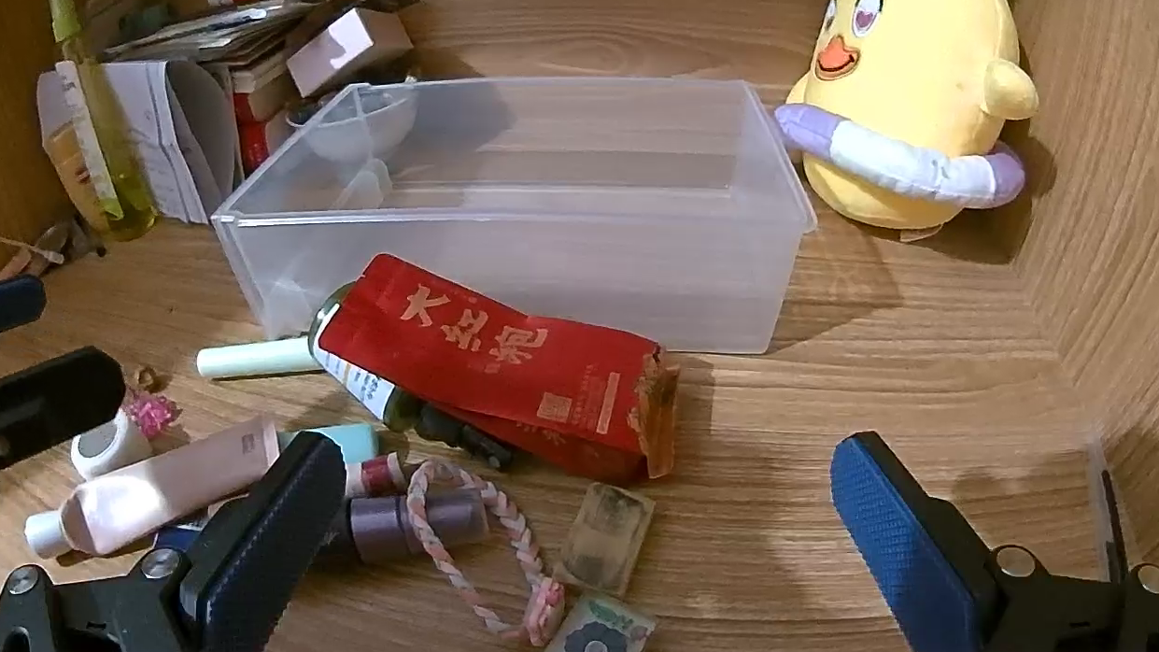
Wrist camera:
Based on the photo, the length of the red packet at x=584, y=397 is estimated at 13.4 centimetres.
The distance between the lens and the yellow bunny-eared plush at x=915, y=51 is 24.2 centimetres.
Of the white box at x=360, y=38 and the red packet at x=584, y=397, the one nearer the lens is the red packet.
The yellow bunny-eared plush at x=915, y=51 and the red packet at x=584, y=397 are 23.4 centimetres apart.
